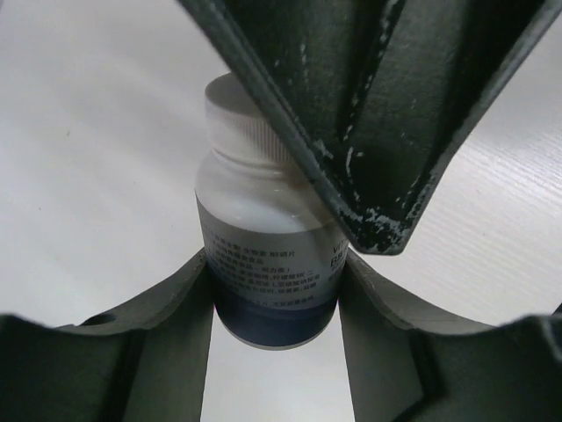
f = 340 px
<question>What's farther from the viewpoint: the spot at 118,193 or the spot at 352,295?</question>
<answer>spot at 118,193</answer>
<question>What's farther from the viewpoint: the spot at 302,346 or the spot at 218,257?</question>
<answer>spot at 302,346</answer>
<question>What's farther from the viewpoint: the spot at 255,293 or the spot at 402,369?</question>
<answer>spot at 255,293</answer>
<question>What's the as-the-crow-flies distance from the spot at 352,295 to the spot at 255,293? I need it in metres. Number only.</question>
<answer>0.031</answer>
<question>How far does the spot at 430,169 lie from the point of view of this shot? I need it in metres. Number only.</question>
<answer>0.073</answer>
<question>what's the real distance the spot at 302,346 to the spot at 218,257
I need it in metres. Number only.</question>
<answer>0.268</answer>
